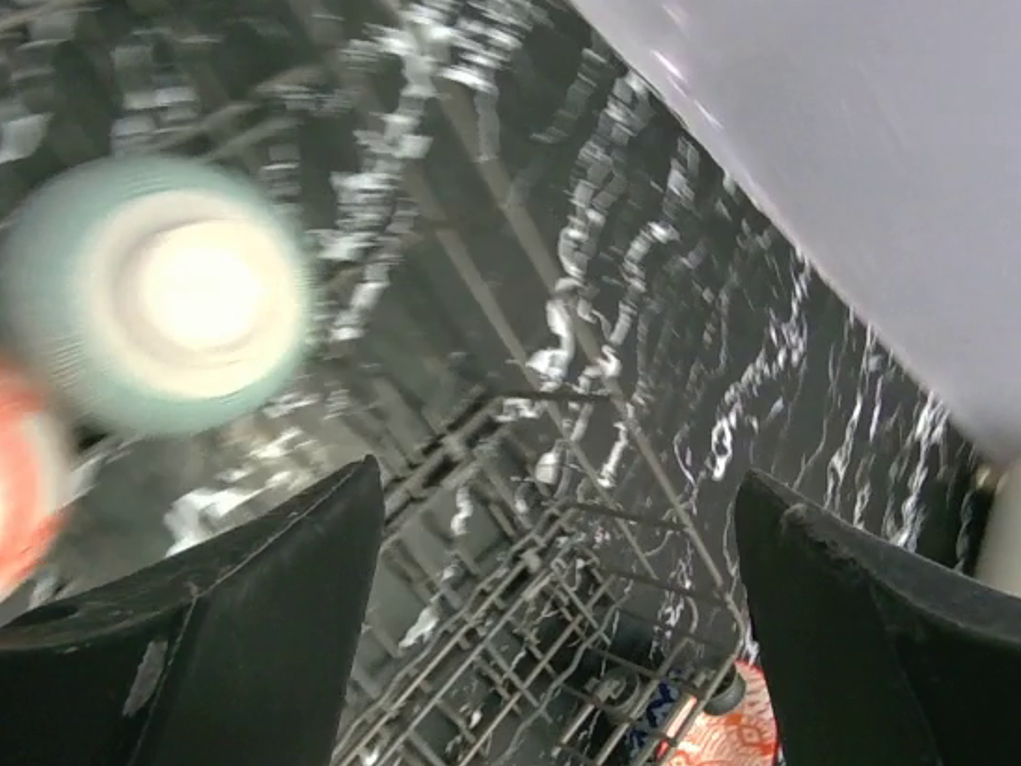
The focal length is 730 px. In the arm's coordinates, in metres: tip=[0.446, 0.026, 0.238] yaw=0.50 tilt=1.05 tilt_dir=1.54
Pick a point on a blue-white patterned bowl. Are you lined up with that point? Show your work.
Blue-white patterned bowl: pixel (153, 284)
Spot straight below the gripper: (223, 420)
Gap right in the picture ≈ -0.041 m
Gap up in the picture ≈ 0.050 m
Picture right, in the arm's axes = (cos(yaw), sin(yaw)) = (cos(0.50), sin(0.50)) = (0.878, 0.479)
Picture up, in the arm's axes = (-sin(yaw), cos(yaw)) = (-0.479, 0.878)
Move = gap right × picture right + gap up × picture up = -0.041 × (0.878, 0.479) + 0.050 × (-0.479, 0.878) = (-0.060, 0.024) m
Goal = tip + move = (0.446, 0.026) + (-0.060, 0.024) = (0.386, 0.050) m
Length of the move = √((-0.060)² + 0.024²) = 0.065 m
Lined up (within 0.02 m)? 0.065 ≥ 0.02, so no
